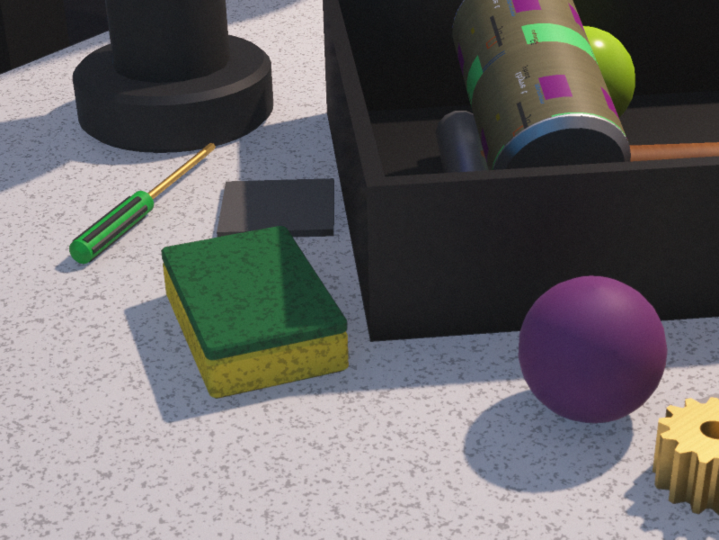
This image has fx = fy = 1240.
The screwdriver at (125, 216) is it farther from camera than the spot at (691, 447)? (yes/no)
=> yes
Quick one: depth of the sponge at (253, 311)? Round it. Tell me briefly.
=> Around 20 in.
At what distance from the camera does the spot at (256, 291) appear? Round it. Tell me briefly.
=> 21 in or so.
Depth check: which is nearer the camera, the spot at (463, 295) or the tile at (279, 207)? Answer in a sentence.
=> That would be the spot at (463, 295).
what depth is the ball at (592, 349) at
Round it. Tell me briefly.
=> 18 in from the camera.
Which is farther out, the spot at (100, 4) or the spot at (580, 266)? Tell me briefly.
=> the spot at (100, 4)
